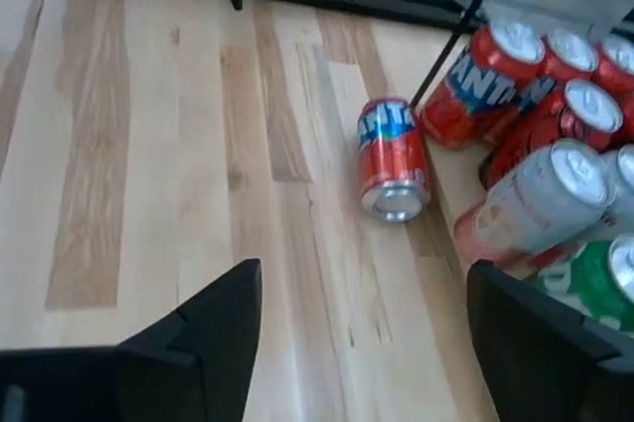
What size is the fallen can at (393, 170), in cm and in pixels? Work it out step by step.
Physical size ≈ 12.8 cm
Edge pixels: (389, 97), (397, 222)
Apparent size = √((397 - 389)² + (222 - 97)²) = 125 px
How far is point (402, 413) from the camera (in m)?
0.332
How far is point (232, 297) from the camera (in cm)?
7.9
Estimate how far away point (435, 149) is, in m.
0.442
